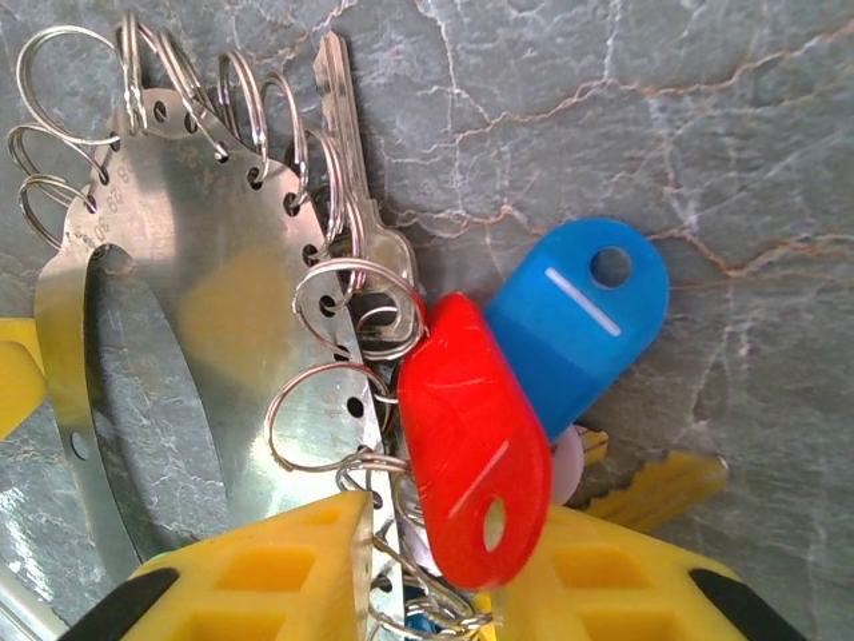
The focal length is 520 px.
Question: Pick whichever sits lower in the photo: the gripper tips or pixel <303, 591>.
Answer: pixel <303, 591>

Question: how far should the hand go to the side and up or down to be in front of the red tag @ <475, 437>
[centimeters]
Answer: right 0.5, then up 2.9

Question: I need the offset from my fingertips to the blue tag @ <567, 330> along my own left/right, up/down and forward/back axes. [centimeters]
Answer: right 1.9, then up 3.9, then back 0.4

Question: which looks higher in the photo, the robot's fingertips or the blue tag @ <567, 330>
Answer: the blue tag @ <567, 330>

